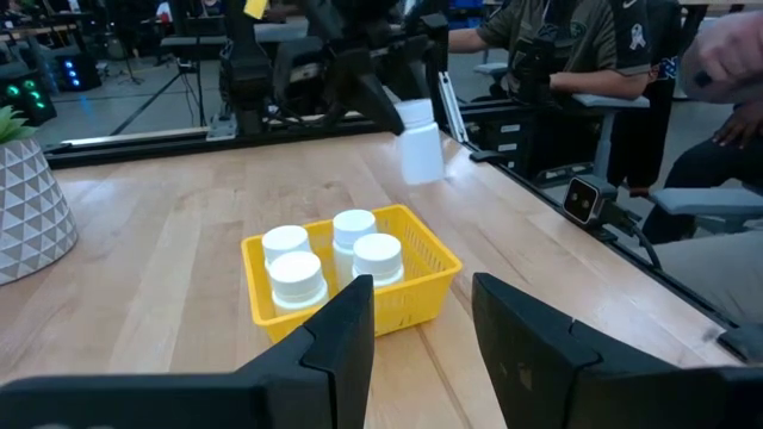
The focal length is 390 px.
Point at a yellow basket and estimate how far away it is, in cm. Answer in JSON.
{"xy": [409, 302], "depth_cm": 28.1}
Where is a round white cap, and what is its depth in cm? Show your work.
Pixel: (377, 249)
Opposite edges: (354, 254), (401, 254)
Span in the image = 401 - 354 = 47 px
Physical span ≈ 3.3 cm
Depth = focal length · physical span / span in the image = 390 · 3.3 / 47 = 27.4 cm
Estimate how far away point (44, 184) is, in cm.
38.0
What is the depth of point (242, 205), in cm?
49.7
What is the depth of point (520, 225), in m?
0.44
